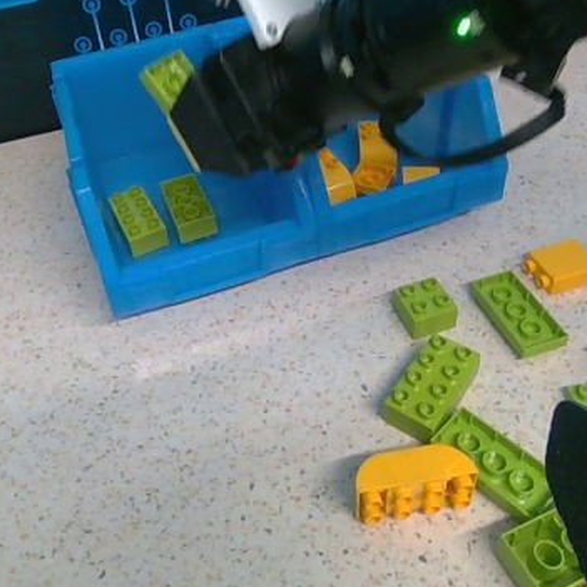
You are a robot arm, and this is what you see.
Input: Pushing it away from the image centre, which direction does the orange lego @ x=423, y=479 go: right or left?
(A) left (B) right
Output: B
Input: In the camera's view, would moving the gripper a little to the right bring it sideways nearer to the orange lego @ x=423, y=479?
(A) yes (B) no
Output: A
